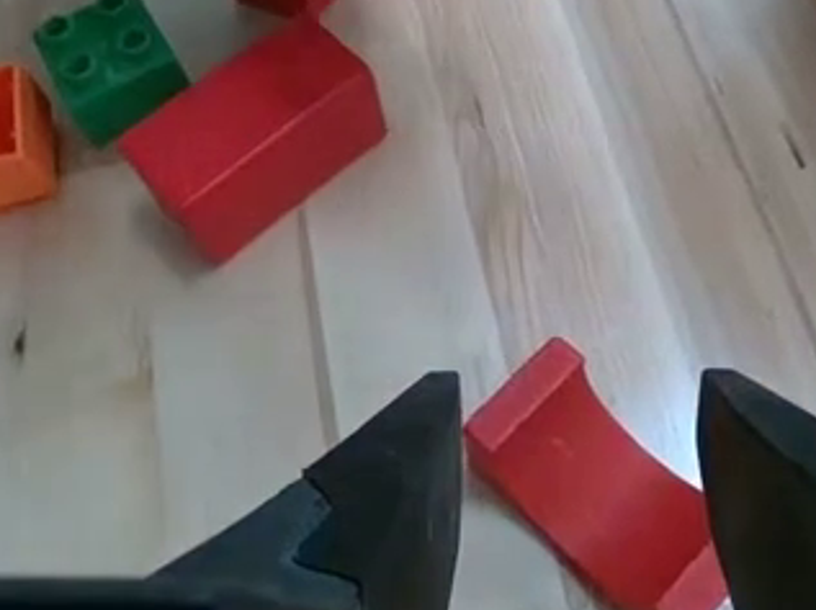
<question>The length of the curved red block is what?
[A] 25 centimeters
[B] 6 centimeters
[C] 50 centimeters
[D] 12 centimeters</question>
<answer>B</answer>
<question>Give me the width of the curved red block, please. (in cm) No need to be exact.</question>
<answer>3 centimeters</answer>
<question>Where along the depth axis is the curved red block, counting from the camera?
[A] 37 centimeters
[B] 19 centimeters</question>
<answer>B</answer>
